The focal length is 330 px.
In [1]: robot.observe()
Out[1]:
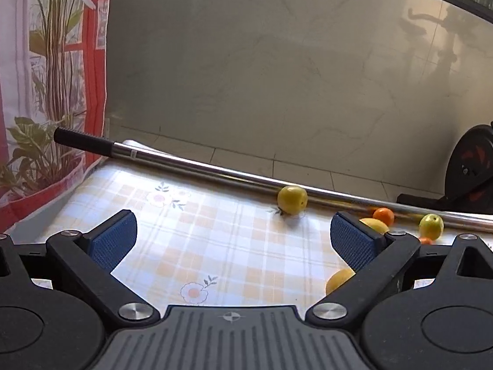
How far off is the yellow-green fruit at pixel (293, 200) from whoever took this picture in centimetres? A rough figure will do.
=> 51 cm
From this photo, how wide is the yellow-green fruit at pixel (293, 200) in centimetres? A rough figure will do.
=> 5 cm
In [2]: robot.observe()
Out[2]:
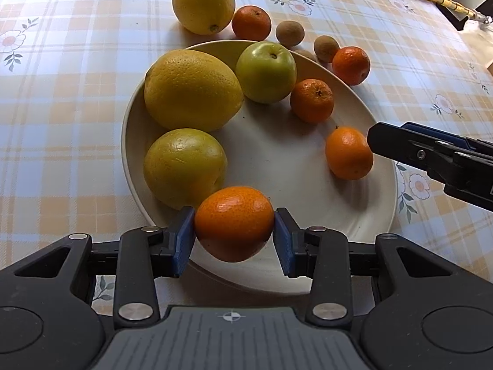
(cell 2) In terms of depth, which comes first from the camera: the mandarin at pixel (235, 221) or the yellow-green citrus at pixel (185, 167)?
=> the mandarin
